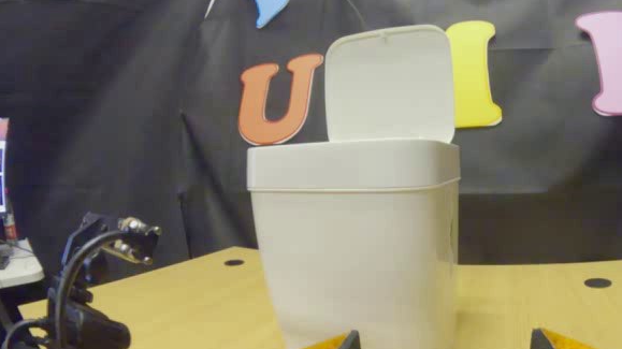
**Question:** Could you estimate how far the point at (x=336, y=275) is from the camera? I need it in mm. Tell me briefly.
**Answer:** The point at (x=336, y=275) lies at roughly 304 millimetres from the camera.

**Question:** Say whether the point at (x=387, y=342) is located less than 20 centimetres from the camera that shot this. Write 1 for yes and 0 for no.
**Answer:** 0

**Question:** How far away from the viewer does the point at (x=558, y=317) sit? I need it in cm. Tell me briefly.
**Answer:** The distance between the lens and the point at (x=558, y=317) is 36.7 centimetres.

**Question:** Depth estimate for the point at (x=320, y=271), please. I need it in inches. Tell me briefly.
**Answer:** The point at (x=320, y=271) appears at a camera distance of 12.3 inches.

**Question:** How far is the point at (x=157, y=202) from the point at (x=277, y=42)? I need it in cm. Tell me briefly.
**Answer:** The point at (x=277, y=42) lies at a distance from the point at (x=157, y=202) of about 75.5 centimetres.

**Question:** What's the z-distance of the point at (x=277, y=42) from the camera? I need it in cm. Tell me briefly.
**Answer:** The point at (x=277, y=42) is at a depth of 106.8 centimetres.

